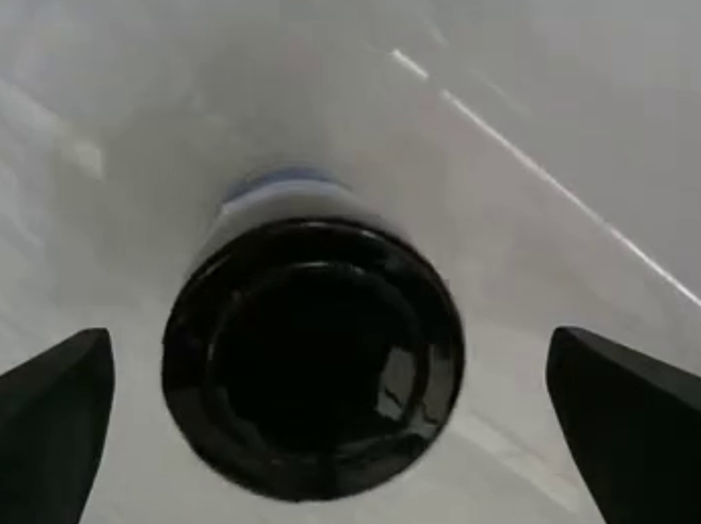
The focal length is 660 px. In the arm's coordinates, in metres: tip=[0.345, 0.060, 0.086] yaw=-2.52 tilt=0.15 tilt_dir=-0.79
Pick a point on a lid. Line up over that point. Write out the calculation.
Lid: pixel (313, 357)
Spot straight below the gripper: (344, 367)
Gap right in the picture ≈ -0.006 m
Gap up in the picture ≈ 0.007 m
Picture right, in the arm's axes = (cos(yaw), sin(yaw)) = (cos(-2.52), sin(-2.52)) = (-0.813, -0.582)
Picture up, in the arm's axes = (-sin(yaw), cos(yaw)) = (0.582, -0.813)
Move = gap right × picture right + gap up × picture up = -0.006 × (-0.813, -0.582) + 0.007 × (0.582, -0.813) = (0.009, -0.002) m
Goal = tip + move = (0.345, 0.060) + (0.009, -0.002) = (0.354, 0.058) m
Distance to move = √(0.009² + (-0.002)²) = 0.009 m
Lined up before moving (within 0.02 m)? 0.009 < 0.02, so yes
